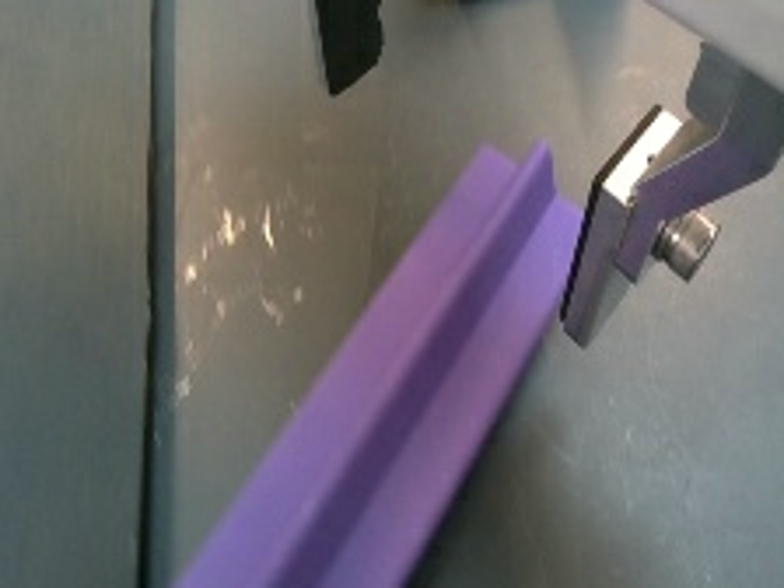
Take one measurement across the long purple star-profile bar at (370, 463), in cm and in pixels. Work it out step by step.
Real size ≈ 4.2 cm
Edges: (298, 413), (441, 513)
Size in pixels = √((441 - 298)² + (513 - 413)²) = 174 px
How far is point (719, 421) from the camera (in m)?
0.168
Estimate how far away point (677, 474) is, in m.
0.162
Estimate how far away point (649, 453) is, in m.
0.165
